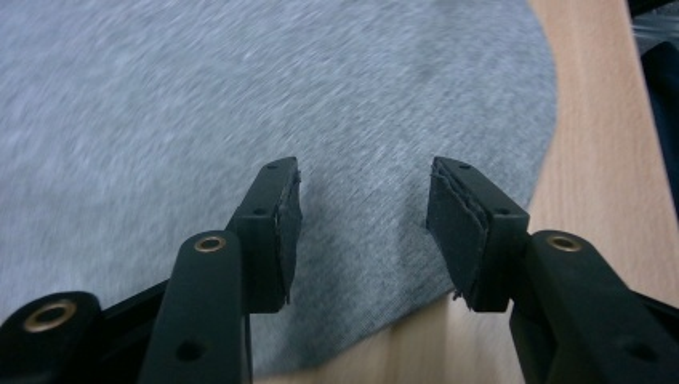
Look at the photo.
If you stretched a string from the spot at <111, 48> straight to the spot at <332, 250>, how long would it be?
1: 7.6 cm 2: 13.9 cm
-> 2
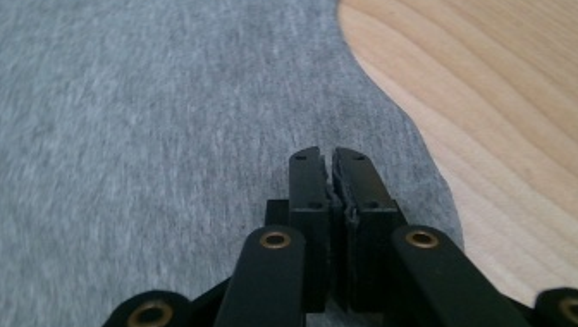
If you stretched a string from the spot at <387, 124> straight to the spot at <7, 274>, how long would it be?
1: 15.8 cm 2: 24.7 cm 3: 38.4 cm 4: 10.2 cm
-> 4
